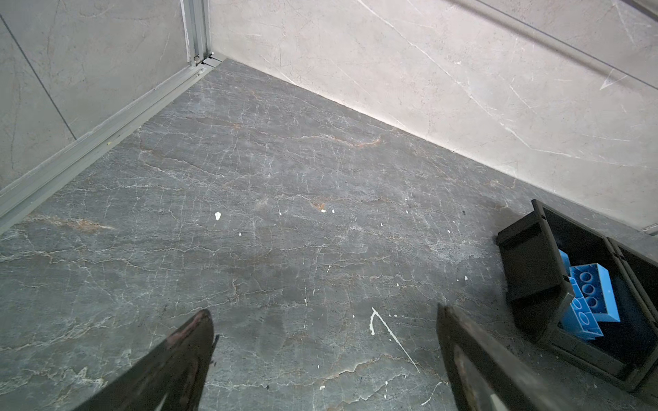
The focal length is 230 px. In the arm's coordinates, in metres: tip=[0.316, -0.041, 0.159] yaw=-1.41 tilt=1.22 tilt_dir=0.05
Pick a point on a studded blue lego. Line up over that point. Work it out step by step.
Studded blue lego: at (590, 274)
Where the gripper would land: (276, 376)
Error right in the image ≈ 0.387 m
Error up in the image ≈ 0.102 m
Image right, in the arm's axes = (cos(yaw), sin(yaw)) = (cos(-1.41), sin(-1.41)) = (0.160, -0.987)
Image up, in the arm's axes = (-sin(yaw), cos(yaw)) = (0.987, 0.160)
Move = error right · image right + error up · image up = 0.387 · (0.160, -0.987) + 0.102 · (0.987, 0.160) = (0.163, -0.366) m
Goal = tip + move = (0.316, -0.041) + (0.163, -0.366) = (0.479, -0.407) m
Distance to move = √(0.163² + (-0.366)²) = 0.401 m
Already lined up (within 0.02 m)? 0.401 ≥ 0.02, so no
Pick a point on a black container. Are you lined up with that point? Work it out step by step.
Black container: at (533, 270)
Where the gripper would land: (276, 376)
Error right in the image ≈ 0.310 m
Error up in the image ≈ 0.106 m
Image right, in the arm's axes = (cos(yaw), sin(yaw)) = (cos(-1.41), sin(-1.41)) = (0.160, -0.987)
Image up, in the arm's axes = (-sin(yaw), cos(yaw)) = (0.987, 0.160)
Move = error right · image right + error up · image up = 0.310 · (0.160, -0.987) + 0.106 · (0.987, 0.160) = (0.154, -0.289) m
Goal = tip + move = (0.316, -0.041) + (0.154, -0.289) = (0.470, -0.330) m
Distance to move = √(0.154² + (-0.289)²) = 0.327 m
Lined up (within 0.02 m)? 0.327 ≥ 0.02, so no
